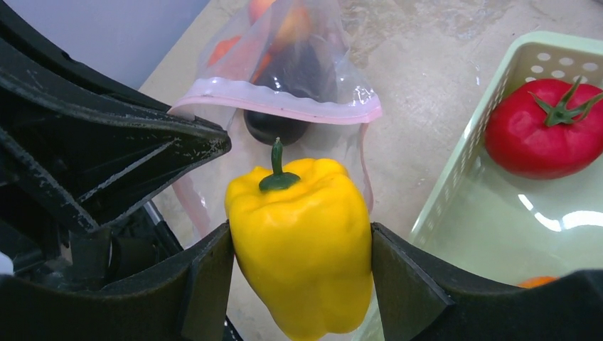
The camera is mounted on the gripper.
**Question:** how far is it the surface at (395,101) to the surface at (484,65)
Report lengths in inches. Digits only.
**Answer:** 3.7

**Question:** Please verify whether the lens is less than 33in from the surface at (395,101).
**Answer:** Yes.

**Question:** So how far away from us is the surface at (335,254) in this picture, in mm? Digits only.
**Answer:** 128

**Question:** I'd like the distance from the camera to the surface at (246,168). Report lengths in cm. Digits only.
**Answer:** 39.3

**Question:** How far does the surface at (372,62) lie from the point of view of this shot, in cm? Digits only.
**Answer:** 36.2

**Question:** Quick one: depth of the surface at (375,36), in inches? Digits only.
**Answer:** 14.5

